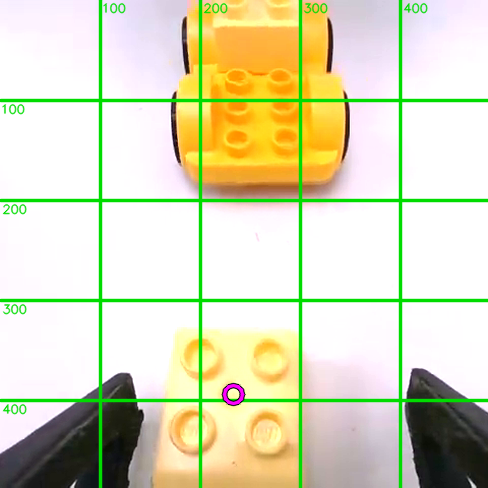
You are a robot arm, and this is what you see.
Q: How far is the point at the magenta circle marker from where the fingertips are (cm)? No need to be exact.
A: The Euclidean distance from the gripper fingertips to the point at the magenta circle marker is 1 centimetre.
